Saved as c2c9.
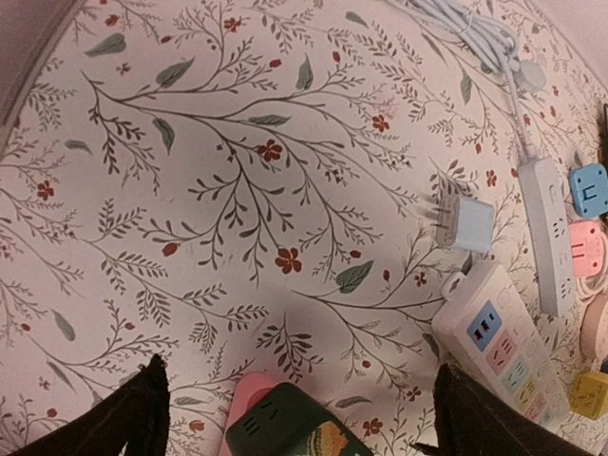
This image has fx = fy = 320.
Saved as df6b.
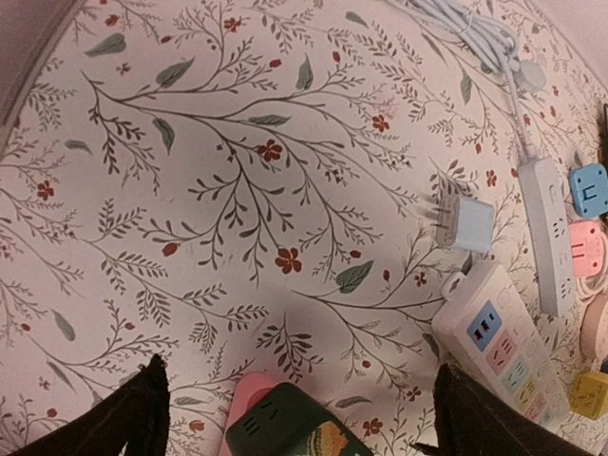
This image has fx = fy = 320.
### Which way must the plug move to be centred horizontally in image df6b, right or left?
left

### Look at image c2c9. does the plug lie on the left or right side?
right

